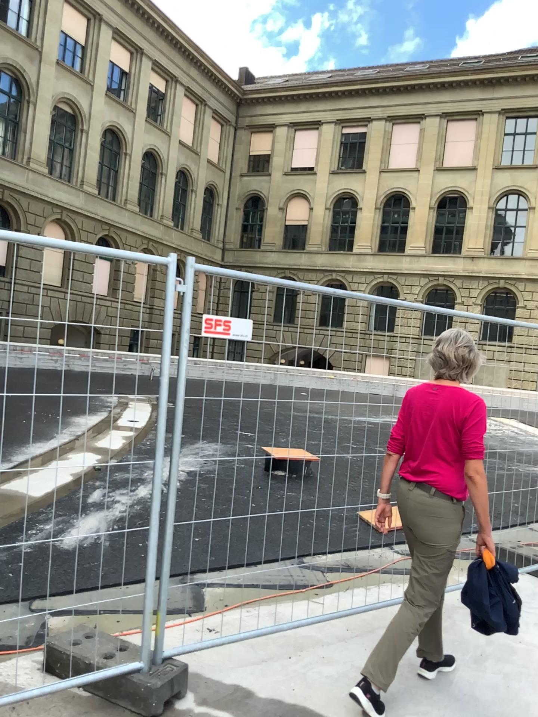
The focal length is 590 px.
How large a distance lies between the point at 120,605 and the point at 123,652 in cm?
75

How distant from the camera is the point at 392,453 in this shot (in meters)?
3.04

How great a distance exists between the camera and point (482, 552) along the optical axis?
106 inches

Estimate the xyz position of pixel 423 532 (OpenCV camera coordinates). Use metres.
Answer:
(0.70, 0.81, 2.73)

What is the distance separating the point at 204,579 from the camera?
12.9 ft

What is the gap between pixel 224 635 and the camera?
10.4 feet

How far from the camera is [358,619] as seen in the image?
3.52 m

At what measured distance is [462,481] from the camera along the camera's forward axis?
271 centimetres

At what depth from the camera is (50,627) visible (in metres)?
2.90

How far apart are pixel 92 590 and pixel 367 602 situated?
5.60 ft

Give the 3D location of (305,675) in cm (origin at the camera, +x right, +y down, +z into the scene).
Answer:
(17, 158, 293)

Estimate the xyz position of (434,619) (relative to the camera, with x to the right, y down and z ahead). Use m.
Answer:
(0.79, 1.26, 2.84)

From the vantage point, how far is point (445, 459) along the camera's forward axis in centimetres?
276

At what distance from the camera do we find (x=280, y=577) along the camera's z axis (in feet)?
13.7
